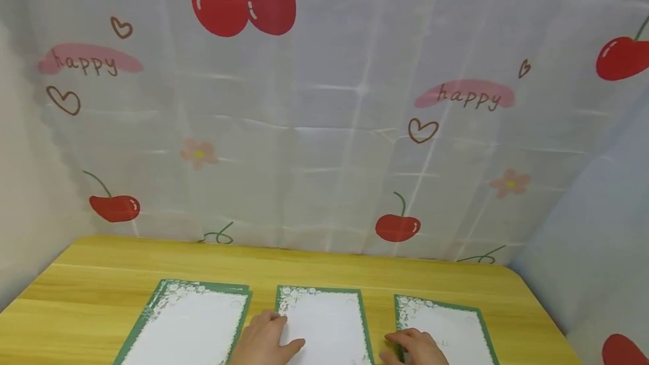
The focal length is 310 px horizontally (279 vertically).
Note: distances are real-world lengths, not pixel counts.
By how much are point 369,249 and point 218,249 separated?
34.2cm

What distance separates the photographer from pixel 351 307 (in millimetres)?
586

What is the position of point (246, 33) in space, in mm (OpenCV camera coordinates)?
(-113, -239, 465)

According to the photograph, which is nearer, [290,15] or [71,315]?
[290,15]

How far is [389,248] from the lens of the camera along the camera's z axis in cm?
71.8

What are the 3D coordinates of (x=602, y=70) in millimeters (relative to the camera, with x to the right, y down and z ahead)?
(430, -191, 512)

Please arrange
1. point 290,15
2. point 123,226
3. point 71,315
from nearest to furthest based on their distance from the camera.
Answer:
point 290,15
point 71,315
point 123,226

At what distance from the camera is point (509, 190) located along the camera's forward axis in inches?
25.02

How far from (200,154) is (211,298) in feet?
0.982

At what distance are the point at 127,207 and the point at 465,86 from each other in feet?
2.276

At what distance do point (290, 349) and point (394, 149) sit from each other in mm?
403

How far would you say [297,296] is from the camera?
0.594 meters

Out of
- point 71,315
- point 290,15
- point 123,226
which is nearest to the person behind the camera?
point 290,15

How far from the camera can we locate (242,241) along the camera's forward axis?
69.5 centimetres

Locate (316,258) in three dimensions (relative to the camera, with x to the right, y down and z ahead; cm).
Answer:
(-1.8, 19.3, 69.9)

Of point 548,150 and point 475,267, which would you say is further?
point 475,267

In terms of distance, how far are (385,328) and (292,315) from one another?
0.170 m

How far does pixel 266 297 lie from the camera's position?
1.914 feet

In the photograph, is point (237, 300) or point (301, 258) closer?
point (237, 300)

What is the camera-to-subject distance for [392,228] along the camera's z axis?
0.684 m

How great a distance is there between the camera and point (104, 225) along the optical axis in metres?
0.668

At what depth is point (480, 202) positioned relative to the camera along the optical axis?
0.649 metres

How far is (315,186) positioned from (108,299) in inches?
17.50
